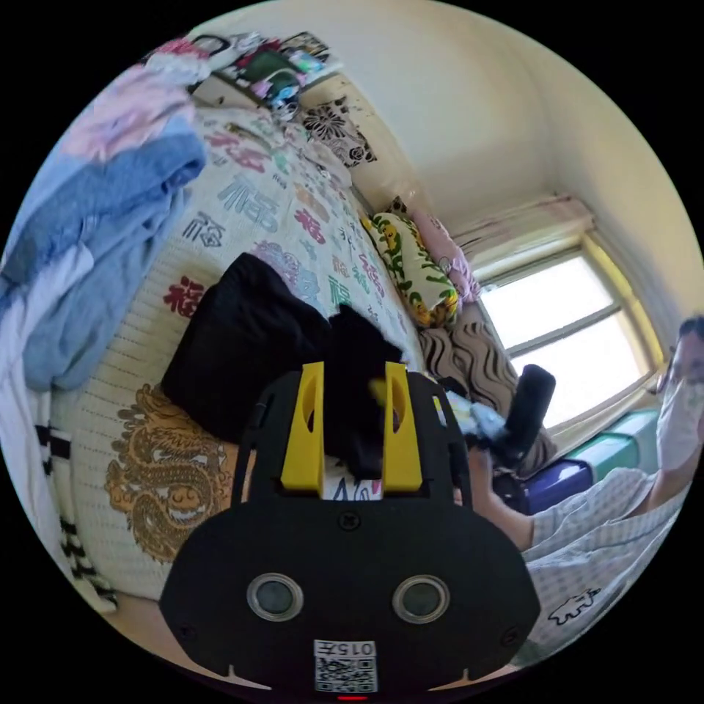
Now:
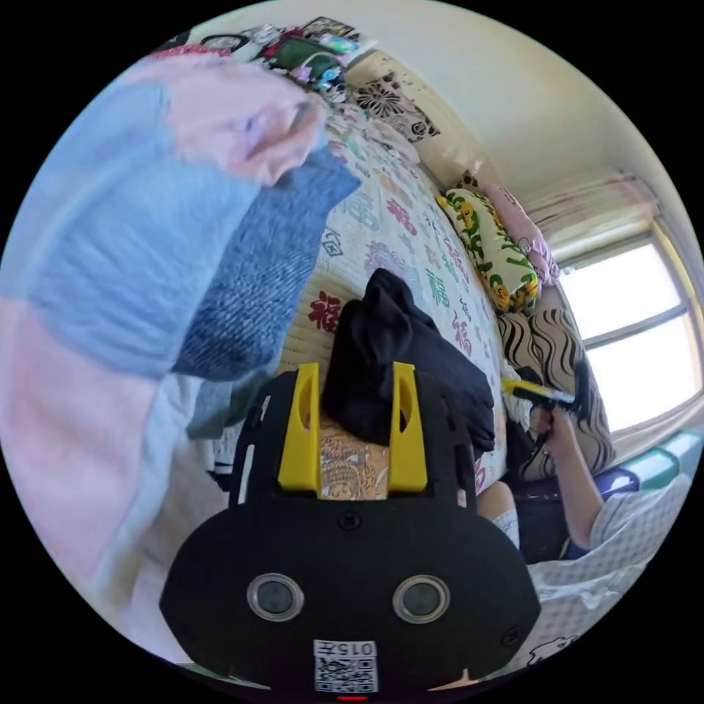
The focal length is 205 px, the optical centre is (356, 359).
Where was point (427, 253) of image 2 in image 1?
[334, 262]
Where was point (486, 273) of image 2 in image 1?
[406, 291]
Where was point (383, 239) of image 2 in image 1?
[278, 240]
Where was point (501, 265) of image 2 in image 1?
[421, 283]
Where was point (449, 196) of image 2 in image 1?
[375, 219]
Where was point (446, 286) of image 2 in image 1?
[352, 294]
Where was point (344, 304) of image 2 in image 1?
[206, 290]
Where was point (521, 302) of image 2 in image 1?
[442, 318]
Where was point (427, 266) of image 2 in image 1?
[330, 273]
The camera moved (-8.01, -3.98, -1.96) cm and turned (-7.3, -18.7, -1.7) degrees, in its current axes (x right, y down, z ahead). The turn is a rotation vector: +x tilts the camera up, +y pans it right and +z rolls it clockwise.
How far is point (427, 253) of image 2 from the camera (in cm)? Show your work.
Same point in image 1: (334, 262)
Lens distortion: too large to triangulate
Estimated depth ≈ 48.2 cm
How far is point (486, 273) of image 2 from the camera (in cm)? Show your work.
Same point in image 1: (406, 291)
Lens distortion: too large to triangulate
Estimated depth ≈ 99.0 cm
